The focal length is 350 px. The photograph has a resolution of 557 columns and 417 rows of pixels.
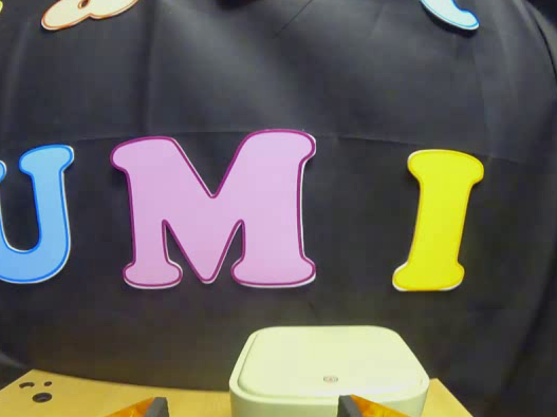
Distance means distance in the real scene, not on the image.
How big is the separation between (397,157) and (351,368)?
0.404m

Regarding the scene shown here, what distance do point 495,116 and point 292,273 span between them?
53.5 cm

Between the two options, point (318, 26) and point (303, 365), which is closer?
point (303, 365)

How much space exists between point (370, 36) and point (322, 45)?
9.6 centimetres

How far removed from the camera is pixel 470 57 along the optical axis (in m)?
0.542

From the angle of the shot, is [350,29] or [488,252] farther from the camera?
[488,252]

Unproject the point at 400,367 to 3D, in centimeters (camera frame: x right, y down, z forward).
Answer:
(12.6, 17.3, 29.0)

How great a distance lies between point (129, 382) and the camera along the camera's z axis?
0.649 meters

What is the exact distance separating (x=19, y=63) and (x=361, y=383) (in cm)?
83.0

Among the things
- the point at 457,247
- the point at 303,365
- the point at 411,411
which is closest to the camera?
the point at 411,411

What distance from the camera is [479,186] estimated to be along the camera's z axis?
56.7cm

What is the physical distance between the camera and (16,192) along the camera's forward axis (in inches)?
20.59

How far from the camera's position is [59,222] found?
541 millimetres

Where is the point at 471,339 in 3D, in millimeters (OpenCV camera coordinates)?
(438, 303, 614)

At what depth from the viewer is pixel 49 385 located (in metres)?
0.604

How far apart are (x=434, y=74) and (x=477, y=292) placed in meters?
0.491

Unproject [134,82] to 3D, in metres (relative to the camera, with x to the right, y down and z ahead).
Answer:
(-0.242, -0.262, 0.528)

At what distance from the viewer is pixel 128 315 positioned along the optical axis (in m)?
0.590

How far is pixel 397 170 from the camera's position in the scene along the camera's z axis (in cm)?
56.2

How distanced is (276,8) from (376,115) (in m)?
0.290

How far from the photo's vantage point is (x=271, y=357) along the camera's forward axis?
33.5 cm

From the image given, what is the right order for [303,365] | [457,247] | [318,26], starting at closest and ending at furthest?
[303,365], [318,26], [457,247]

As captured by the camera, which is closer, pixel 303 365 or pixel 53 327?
pixel 303 365
